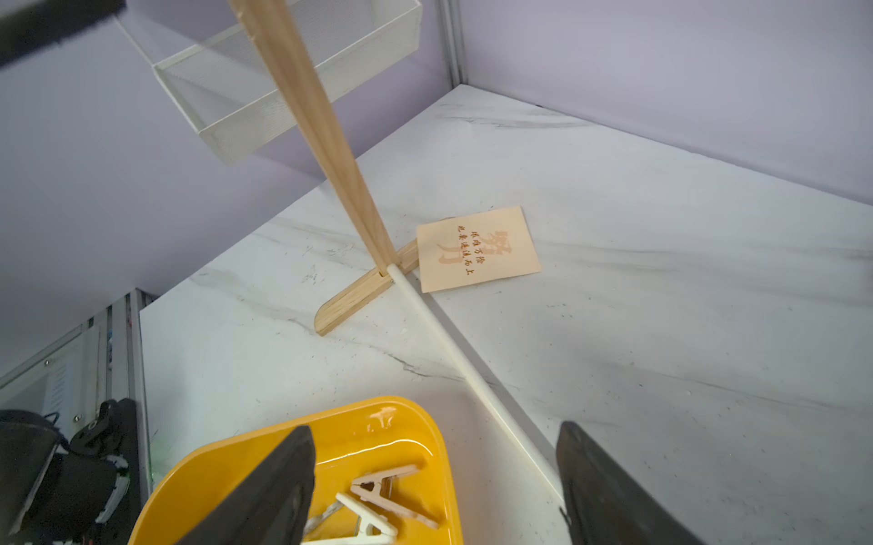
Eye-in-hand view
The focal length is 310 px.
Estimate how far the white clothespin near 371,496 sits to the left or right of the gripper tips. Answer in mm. 50 to the left
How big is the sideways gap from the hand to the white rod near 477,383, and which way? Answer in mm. 40 to the right
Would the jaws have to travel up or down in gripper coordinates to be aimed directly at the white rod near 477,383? down
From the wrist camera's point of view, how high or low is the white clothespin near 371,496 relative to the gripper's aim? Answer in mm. 180 down
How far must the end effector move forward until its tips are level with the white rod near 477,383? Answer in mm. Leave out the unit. 141
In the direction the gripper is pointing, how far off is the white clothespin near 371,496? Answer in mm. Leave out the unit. 82
